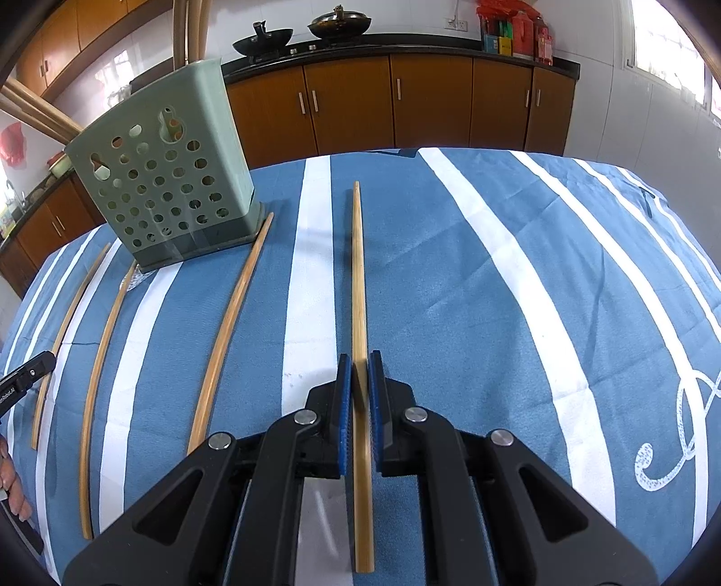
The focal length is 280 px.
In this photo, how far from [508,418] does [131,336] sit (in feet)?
0.792

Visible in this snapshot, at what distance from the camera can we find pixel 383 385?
0.295 ft

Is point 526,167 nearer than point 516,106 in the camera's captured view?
Yes

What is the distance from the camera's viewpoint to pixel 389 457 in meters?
0.061

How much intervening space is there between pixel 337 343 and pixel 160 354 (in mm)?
117

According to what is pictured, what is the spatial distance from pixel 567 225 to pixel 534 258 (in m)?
0.072

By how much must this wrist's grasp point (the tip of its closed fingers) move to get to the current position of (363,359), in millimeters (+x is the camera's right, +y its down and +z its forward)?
(0, -5, 0)

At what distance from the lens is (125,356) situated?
0.140 metres

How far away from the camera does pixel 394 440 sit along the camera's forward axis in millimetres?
68

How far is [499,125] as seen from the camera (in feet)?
3.799

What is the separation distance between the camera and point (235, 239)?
0.199 m

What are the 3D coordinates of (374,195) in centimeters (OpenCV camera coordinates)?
(1.2, -8.3, 22.8)

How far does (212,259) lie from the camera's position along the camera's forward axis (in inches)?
7.62

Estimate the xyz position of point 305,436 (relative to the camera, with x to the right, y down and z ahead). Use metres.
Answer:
(-0.015, 0.039, 0.068)

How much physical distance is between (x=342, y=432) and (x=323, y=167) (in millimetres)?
271

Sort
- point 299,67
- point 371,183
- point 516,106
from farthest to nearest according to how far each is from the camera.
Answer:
point 516,106, point 299,67, point 371,183

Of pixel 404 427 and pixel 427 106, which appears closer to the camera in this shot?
pixel 404 427

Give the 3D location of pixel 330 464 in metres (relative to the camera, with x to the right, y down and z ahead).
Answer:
(-0.008, 0.043, 0.060)

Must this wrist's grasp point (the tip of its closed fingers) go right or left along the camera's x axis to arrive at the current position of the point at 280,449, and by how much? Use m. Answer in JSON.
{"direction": "left", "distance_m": 0.021}

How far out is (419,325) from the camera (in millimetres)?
142

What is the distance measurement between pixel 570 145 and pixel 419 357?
1.920 metres

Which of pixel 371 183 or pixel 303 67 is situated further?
pixel 303 67

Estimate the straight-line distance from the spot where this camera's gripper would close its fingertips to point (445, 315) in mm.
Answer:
53

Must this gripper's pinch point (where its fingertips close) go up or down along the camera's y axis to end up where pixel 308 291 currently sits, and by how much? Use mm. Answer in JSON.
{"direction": "up", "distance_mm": 37}

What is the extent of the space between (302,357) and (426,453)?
0.090m

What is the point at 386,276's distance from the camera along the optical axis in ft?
0.547

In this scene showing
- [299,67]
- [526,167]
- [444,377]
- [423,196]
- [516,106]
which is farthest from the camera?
[516,106]
